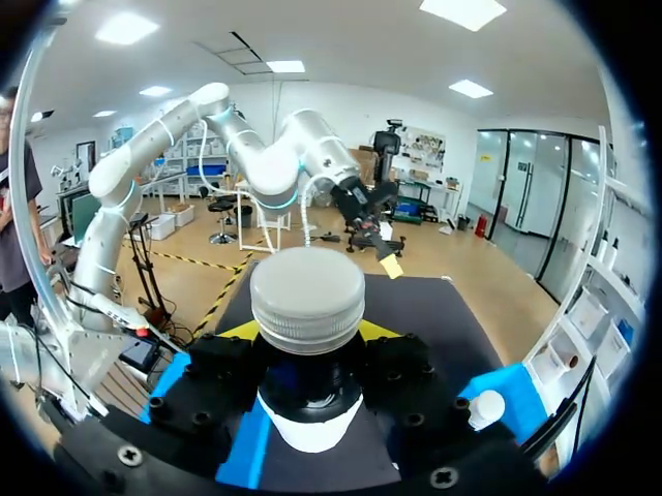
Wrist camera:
Is the cap at pixel (306,289) small enough across to fit a 8 cm opening? Write 1 for yes and 0 for no.
1
How far is the cap at pixel (306,289) from where the picture was taken? No need to be exact.
Roughly 7 cm.
